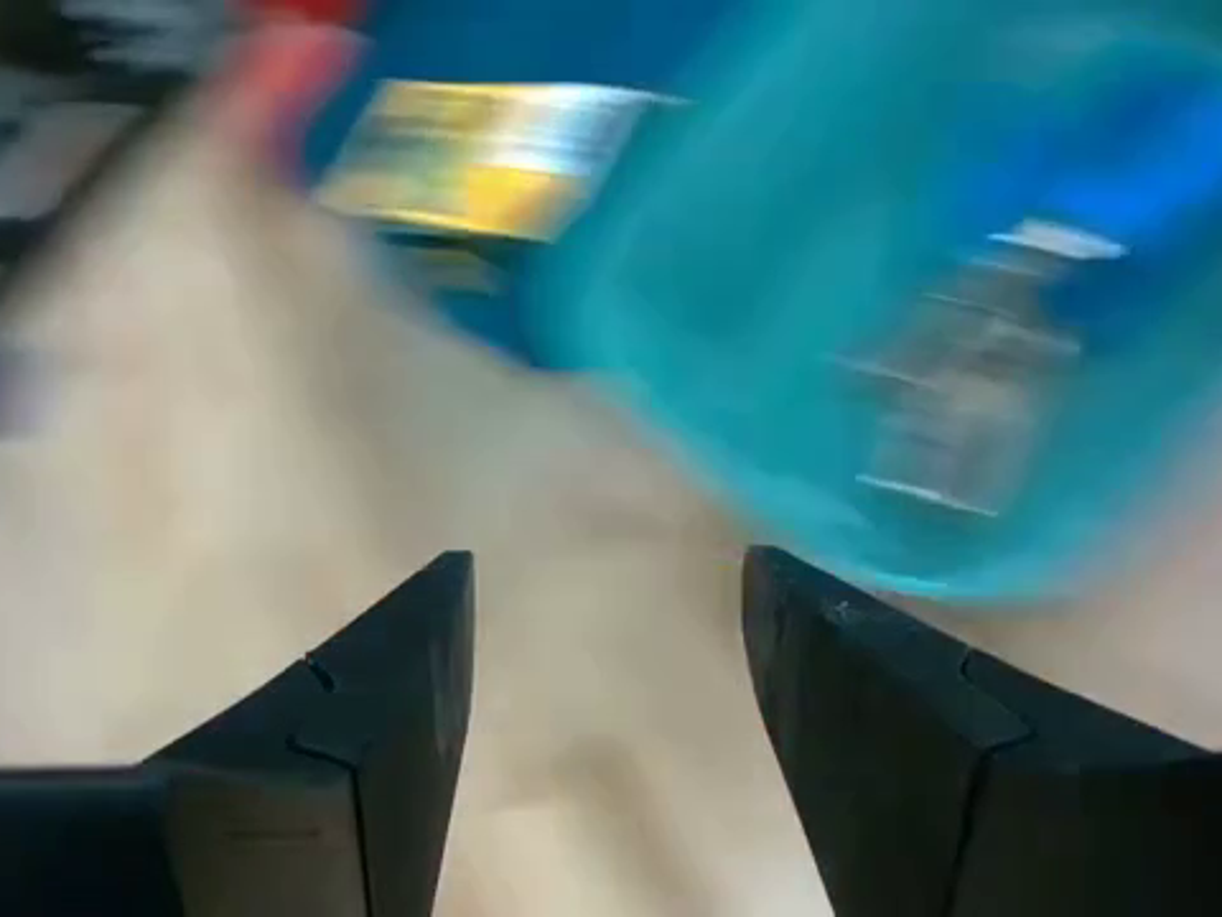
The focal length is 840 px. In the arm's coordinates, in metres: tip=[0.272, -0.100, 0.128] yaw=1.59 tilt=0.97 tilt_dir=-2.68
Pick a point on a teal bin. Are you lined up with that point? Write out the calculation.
Teal bin: pixel (757, 253)
Spot straight below the gripper: (873, 744)
Gap right in the image ~ -0.005 m
Gap up in the image ~ 0.147 m
Image right, in the arm's axes = (cos(yaw), sin(yaw)) = (cos(1.59), sin(1.59)) = (-0.019, 1.000)
Image up, in the arm's axes = (-sin(yaw), cos(yaw)) = (-1.000, -0.019)
Move = gap right * image right + gap up * image up = -0.005 * (-0.019, 1.000) + 0.147 * (-1.000, -0.019) = (-0.147, -0.008) m
New position = tip + move = (0.272, -0.100) + (-0.147, -0.008) = (0.125, -0.108) m
Length of the move = sqrt((-0.147)**2 + (-0.008)**2) = 0.147 m
Lined up (within 0.02 m)? 0.147 >= 0.02, so no
